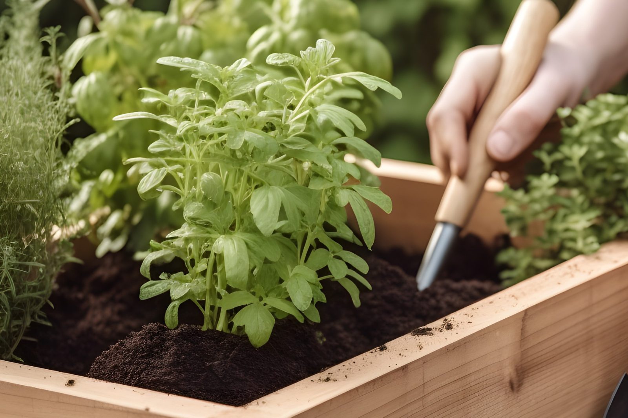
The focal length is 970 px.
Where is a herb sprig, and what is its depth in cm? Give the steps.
Pixel: (259, 188)
Edge pixels: (238, 331), (279, 55)
Span in pixels = √((279 − 238)² + (331 − 55)²) = 279 px
Actual span ≈ 25.0 cm
Distance from the camera = focal length × actual span ÷ span in pixels = 970 × 25.0 ÷ 279 = 86.9 cm
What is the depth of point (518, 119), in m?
1.177
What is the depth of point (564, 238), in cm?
117.1
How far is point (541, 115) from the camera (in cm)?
118.7
